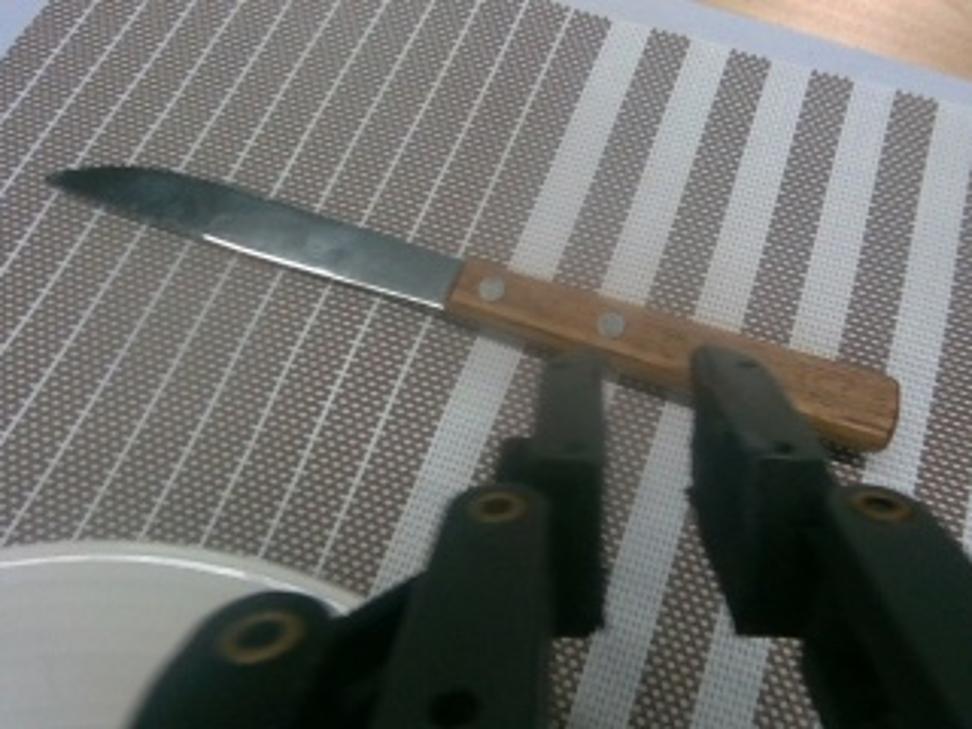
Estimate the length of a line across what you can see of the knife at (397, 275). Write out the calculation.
True span ≈ 20.6 cm
Endpoints: (50, 177), (894, 417)
Span in the image = √((894 − 50)² + (417 − 177)²) = 877 px
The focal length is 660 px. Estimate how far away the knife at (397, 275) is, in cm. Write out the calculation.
Depth = focal length × true span ÷ span in the image = 660 × 20.6 ÷ 877 = 15.5 cm
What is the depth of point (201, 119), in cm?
17.1
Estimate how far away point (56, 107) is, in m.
0.171
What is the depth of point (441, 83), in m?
0.175
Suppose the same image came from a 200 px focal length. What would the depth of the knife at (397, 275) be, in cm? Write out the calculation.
Depth = focal length × true span ÷ span in the image = 200 × 20.6 ÷ 877 = 4.7 cm
